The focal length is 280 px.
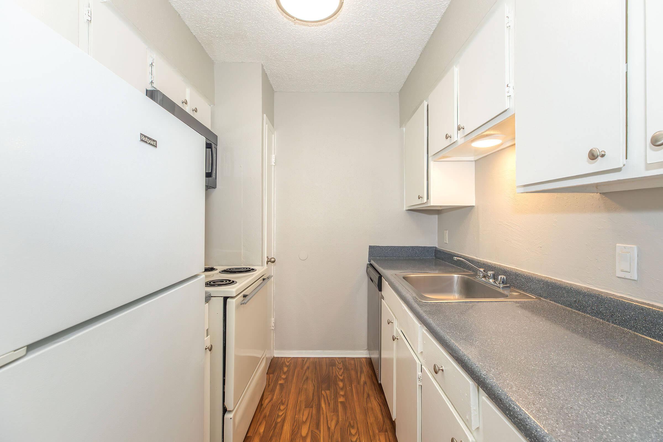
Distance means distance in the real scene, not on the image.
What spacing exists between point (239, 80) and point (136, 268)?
1969 millimetres

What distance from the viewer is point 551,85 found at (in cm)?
82

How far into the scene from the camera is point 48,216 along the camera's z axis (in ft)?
1.57

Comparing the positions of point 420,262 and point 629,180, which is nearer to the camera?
point 629,180

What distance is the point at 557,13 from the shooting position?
2.61 feet

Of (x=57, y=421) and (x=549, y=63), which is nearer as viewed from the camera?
(x=57, y=421)

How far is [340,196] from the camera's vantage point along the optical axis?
2674 millimetres

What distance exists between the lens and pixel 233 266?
2195 millimetres

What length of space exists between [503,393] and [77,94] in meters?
1.03

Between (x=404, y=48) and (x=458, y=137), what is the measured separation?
0.98 m

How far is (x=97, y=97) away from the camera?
572 mm

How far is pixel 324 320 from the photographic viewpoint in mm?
2660

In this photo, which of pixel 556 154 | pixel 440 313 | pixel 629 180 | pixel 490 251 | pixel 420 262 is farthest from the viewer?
pixel 420 262

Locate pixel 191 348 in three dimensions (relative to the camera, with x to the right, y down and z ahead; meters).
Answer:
(-0.47, 0.43, 0.94)

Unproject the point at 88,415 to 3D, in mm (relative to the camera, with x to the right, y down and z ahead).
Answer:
(-467, 375, 542)

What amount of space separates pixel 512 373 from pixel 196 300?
3.15 feet

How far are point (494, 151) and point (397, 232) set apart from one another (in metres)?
1.17

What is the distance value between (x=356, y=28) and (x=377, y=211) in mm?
1463

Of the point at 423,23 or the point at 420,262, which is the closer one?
the point at 423,23

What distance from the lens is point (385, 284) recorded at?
1.96 meters

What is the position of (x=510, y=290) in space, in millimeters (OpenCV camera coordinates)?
(875, 341, 1375)

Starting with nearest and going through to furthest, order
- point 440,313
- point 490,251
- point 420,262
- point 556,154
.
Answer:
point 556,154
point 440,313
point 490,251
point 420,262

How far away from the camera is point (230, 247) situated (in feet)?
7.20
